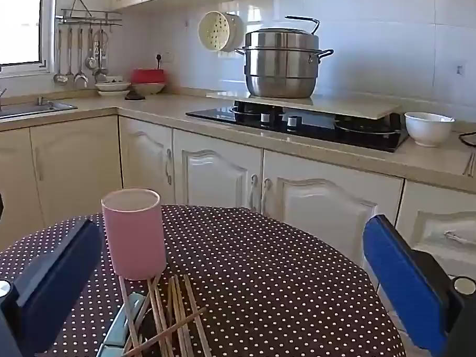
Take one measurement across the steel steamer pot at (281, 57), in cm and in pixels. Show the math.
Real span: about 29.3 cm
Edge pixels: (245, 78), (319, 47)
Apparent span = sqrt((319 - 245)^2 + (78 - 47)^2) = 80 px
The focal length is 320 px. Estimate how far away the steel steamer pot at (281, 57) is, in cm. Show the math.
Depth = focal length * real span / apparent span = 320 * 29.3 / 80 = 117.2 cm
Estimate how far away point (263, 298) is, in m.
0.369
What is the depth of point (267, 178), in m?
0.934
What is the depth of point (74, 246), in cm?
8.6
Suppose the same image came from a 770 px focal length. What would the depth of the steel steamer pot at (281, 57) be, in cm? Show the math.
Depth = focal length * real span / apparent span = 770 * 29.3 / 80 = 282.0 cm
